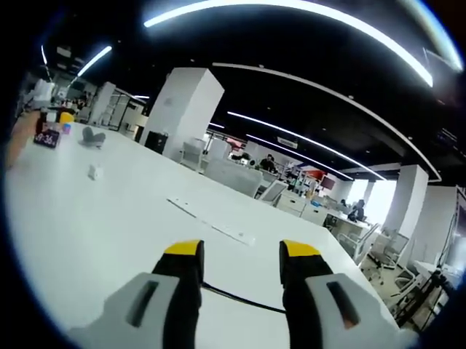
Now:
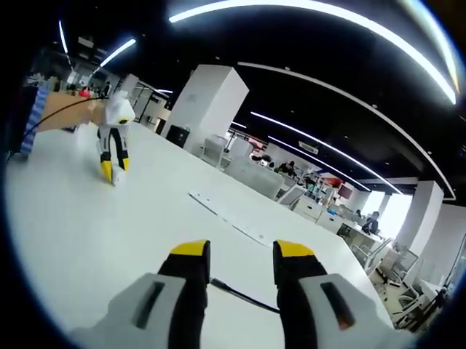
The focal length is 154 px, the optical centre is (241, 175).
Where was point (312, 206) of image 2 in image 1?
[295, 200]
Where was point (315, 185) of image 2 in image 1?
[297, 179]
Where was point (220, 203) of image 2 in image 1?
[199, 206]
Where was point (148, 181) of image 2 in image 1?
[128, 190]
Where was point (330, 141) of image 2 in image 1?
[308, 134]
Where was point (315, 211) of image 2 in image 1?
[299, 204]
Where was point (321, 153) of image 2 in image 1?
[300, 147]
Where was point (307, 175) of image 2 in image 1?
[288, 170]
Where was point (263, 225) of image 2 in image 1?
[244, 223]
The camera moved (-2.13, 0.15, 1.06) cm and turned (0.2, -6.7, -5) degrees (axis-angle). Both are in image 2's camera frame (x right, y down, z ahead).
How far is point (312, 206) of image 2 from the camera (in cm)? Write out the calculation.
Same point in image 1: (295, 200)
Lens distortion: too large to triangulate
Estimated depth ≈ 211.3 cm
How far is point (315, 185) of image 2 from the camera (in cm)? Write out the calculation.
Same point in image 1: (297, 179)
Lens distortion: too large to triangulate
Estimated depth ≈ 436.1 cm
